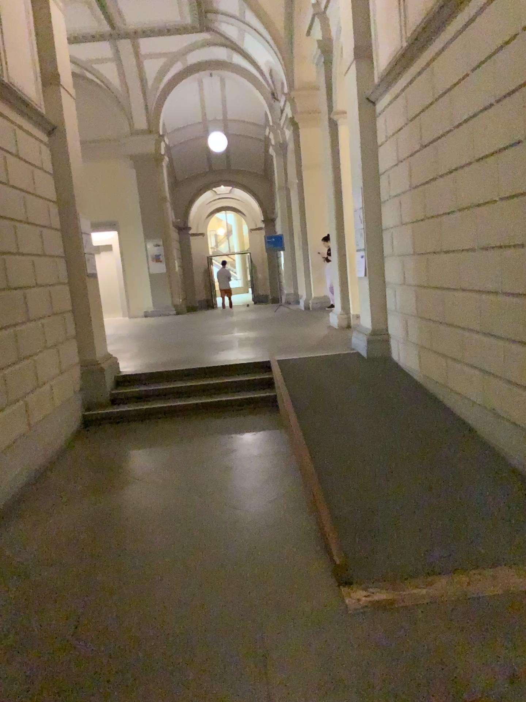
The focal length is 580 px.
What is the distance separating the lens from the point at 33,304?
4.83 meters

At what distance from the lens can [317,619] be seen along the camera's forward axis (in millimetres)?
2432

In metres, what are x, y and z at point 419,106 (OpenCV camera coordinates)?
(1.27, -1.98, 4.78)

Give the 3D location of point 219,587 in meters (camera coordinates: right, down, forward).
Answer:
(-0.21, 1.12, 2.74)

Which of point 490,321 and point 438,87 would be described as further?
point 438,87

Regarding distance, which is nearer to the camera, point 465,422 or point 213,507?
point 213,507

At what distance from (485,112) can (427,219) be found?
125cm

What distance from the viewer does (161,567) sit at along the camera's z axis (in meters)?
2.96

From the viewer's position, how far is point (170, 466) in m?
4.51

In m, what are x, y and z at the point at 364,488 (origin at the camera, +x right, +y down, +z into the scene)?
(0.60, 0.84, 3.51)

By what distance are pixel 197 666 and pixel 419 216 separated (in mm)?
3910

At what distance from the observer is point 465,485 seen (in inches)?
135

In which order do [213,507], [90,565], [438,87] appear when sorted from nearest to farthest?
[90,565] < [213,507] < [438,87]

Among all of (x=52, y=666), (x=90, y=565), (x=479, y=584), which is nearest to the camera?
(x=52, y=666)

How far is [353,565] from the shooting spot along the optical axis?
9.11 ft

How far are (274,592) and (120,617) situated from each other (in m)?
0.69

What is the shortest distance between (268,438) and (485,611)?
2.71m

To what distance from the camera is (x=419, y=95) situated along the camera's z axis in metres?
4.77

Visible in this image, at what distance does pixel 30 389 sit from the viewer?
4.66m

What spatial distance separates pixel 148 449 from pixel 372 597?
2.86 meters

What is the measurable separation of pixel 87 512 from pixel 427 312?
123 inches

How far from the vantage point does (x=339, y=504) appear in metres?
3.34

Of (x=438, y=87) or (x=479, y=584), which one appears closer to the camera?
(x=479, y=584)
